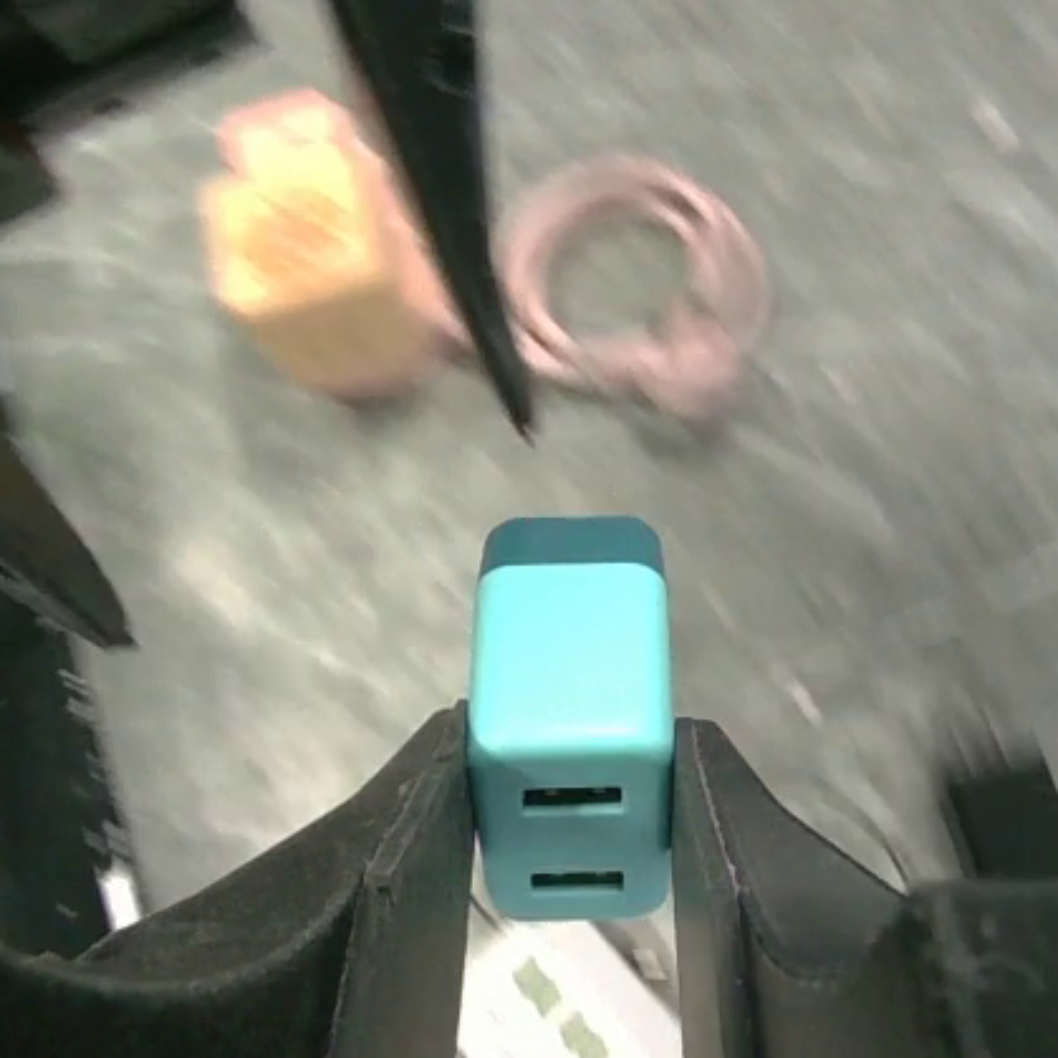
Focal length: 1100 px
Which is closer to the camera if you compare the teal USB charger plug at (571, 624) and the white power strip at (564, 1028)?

teal USB charger plug

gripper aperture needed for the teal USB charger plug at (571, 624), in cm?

2.5

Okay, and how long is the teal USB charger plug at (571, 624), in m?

0.056

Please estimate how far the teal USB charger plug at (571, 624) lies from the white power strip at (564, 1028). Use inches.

9.4

